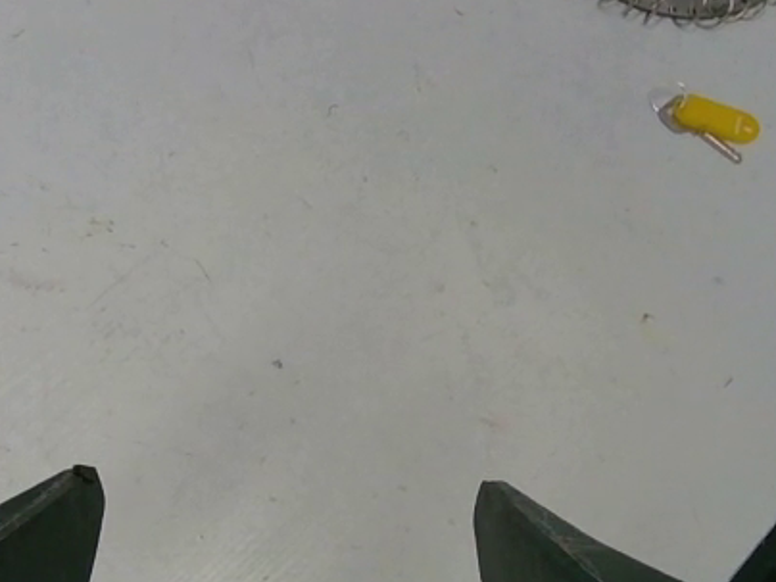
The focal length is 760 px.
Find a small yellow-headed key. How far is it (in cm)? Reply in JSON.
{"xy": [700, 114], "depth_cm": 42.1}
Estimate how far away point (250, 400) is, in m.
0.37
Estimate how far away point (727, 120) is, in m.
0.42
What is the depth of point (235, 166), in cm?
41.9
